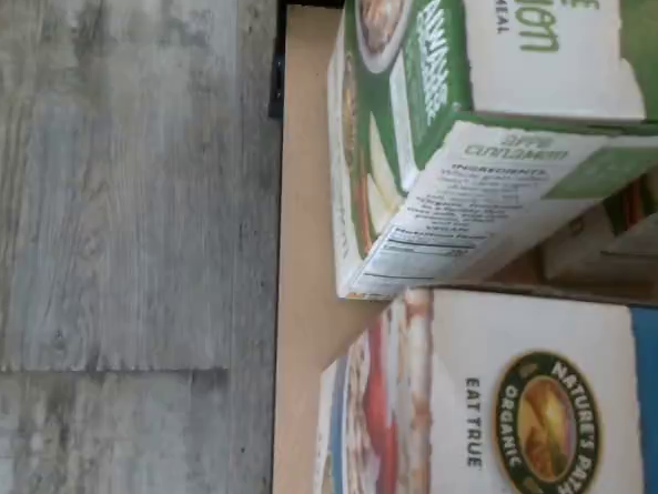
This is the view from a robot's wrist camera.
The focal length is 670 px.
Along the camera's viewing axis, pixel (110, 57) is 45.8 cm out.
Along the camera's viewing axis, pixel (594, 86) is 15.5 cm out.
Along the camera's viewing axis, pixel (431, 160) is 17.3 cm out.
Along the camera's viewing axis, pixel (623, 373) is 13.2 cm out.
Along the camera's viewing axis, pixel (338, 292) is 32.8 cm out.
Along the camera's viewing axis, pixel (253, 17) is 47.6 cm out.
